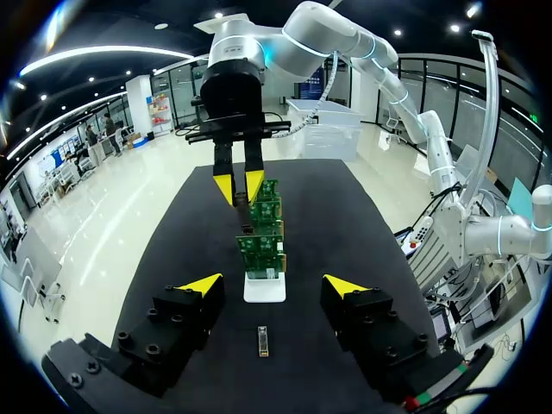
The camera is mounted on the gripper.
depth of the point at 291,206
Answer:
540 millimeters
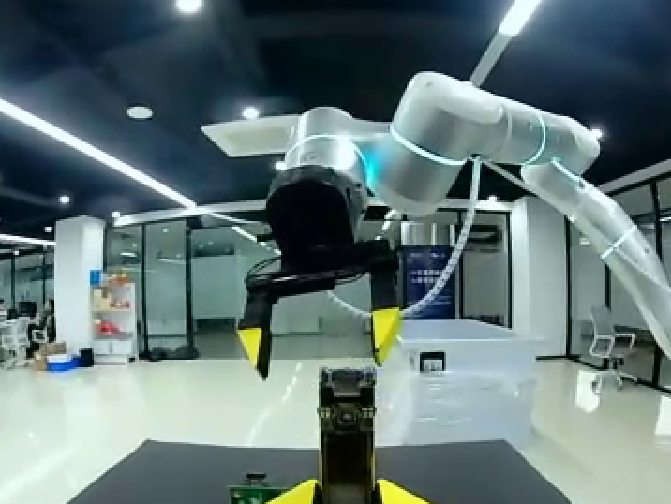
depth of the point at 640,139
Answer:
3073 millimeters
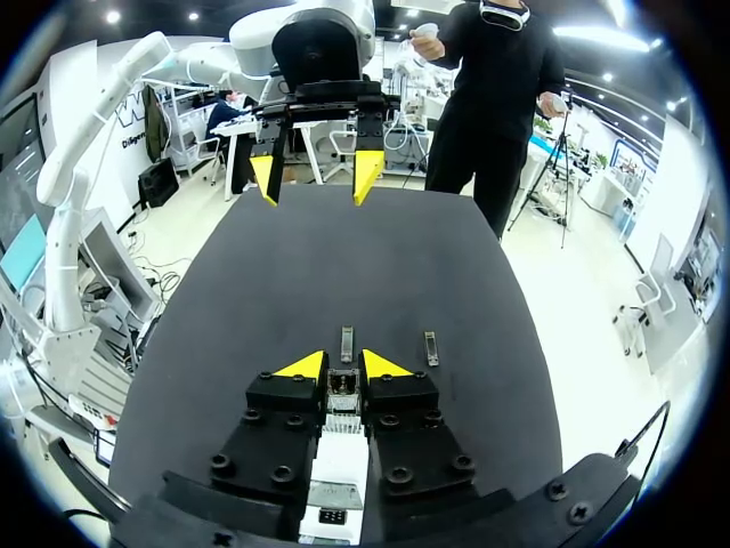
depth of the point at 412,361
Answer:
302 millimeters
